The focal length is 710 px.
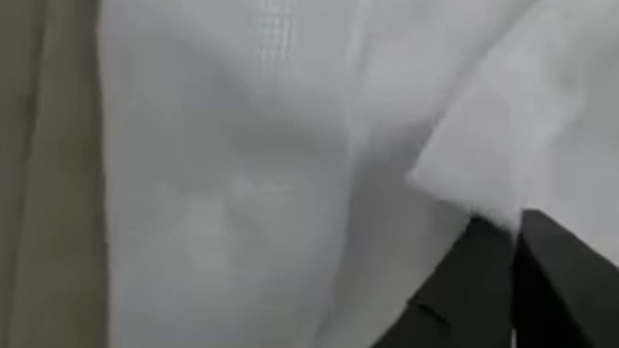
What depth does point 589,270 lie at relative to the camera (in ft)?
0.26

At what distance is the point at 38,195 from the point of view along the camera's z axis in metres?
0.14

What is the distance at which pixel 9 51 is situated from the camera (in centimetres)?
13.7

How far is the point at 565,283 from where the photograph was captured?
0.250 feet

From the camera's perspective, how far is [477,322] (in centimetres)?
7.0

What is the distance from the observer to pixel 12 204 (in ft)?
0.46
